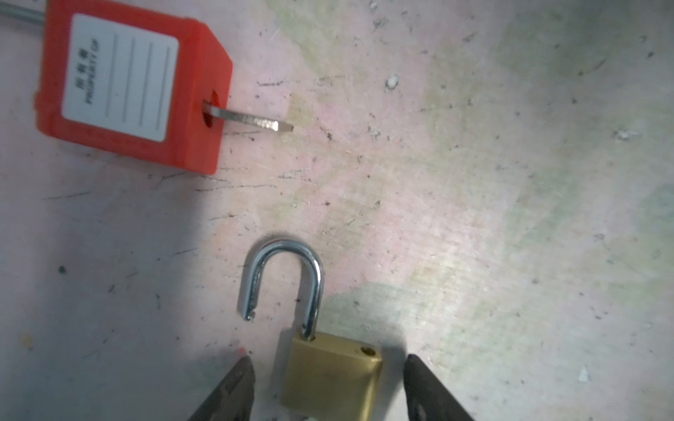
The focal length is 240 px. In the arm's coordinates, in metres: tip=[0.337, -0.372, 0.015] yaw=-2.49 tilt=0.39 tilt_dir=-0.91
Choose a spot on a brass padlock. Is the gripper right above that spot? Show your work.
Brass padlock: pixel (332, 375)
Going straight down, the gripper lands at: (325, 367)
Offset right in the image ~ 0.002 m
Offset up in the image ~ 0.001 m
Image right, in the arm's axes = (cos(yaw), sin(yaw)) = (cos(-2.49), sin(-2.49)) = (-0.795, -0.606)
Image up, in the arm's axes = (-sin(yaw), cos(yaw)) = (0.606, -0.795)
Move = offset right * image right + offset up * image up = 0.002 * (-0.795, -0.606) + 0.001 * (0.606, -0.795) = (-0.001, -0.002) m
Goal = tip + move = (0.337, -0.372) + (-0.001, -0.002) = (0.336, -0.374) m
Length of the move = sqrt((-0.001)**2 + (-0.002)**2) = 0.002 m
Lined up (within 0.02 m)? 0.002 < 0.02, so yes
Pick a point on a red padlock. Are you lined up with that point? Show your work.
Red padlock: pixel (134, 91)
Going straight down, the gripper lands at: (325, 367)
Offset right in the image ~ -0.055 m
Offset up in the image ~ 0.090 m
Image right, in the arm's axes = (cos(yaw), sin(yaw)) = (cos(-2.49), sin(-2.49)) = (-0.795, -0.606)
Image up, in the arm's axes = (-sin(yaw), cos(yaw)) = (0.606, -0.795)
Move = offset right * image right + offset up * image up = -0.055 * (-0.795, -0.606) + 0.090 * (0.606, -0.795) = (0.098, -0.038) m
Goal = tip + move = (0.337, -0.372) + (0.098, -0.038) = (0.435, -0.410) m
Length of the move = sqrt(0.098**2 + (-0.038)**2) = 0.105 m
Lined up (within 0.02 m)? 0.105 >= 0.02, so no
